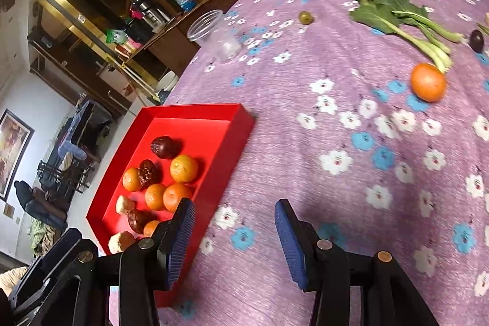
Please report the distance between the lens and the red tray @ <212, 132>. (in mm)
269
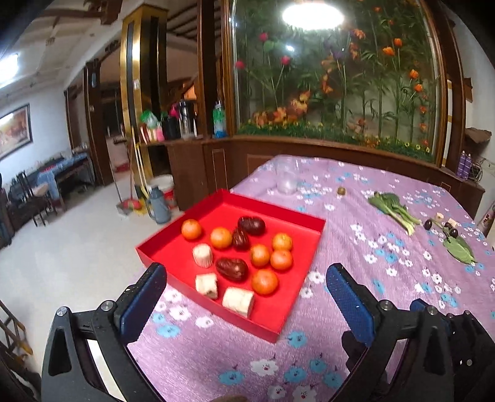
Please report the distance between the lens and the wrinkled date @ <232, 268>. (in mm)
245
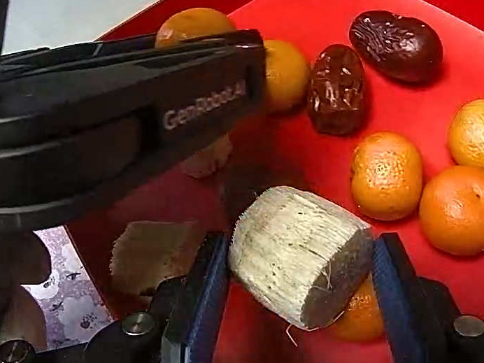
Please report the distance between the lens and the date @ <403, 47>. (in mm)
194
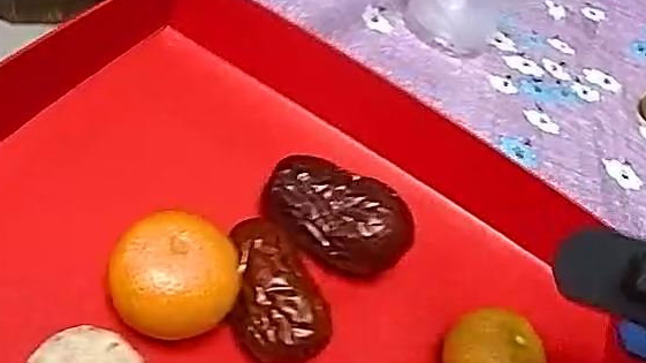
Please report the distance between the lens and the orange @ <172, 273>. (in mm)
179
